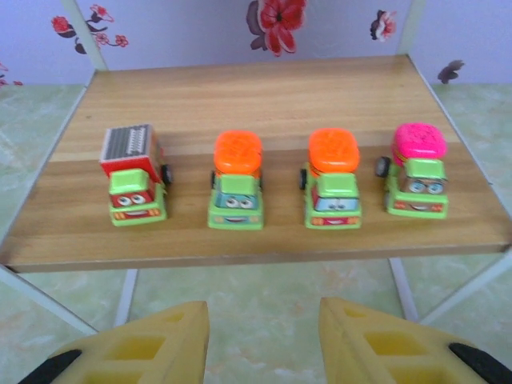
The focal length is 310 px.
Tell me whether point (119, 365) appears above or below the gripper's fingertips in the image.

Below.

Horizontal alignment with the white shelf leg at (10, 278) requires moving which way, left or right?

Left.

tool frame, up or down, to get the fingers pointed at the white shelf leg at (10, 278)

Down.

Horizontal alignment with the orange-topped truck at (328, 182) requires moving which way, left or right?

Right.

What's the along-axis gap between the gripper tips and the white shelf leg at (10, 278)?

~6.7 cm.

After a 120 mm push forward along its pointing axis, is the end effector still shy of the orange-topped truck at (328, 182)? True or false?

False.

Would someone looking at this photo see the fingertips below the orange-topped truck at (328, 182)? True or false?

True.

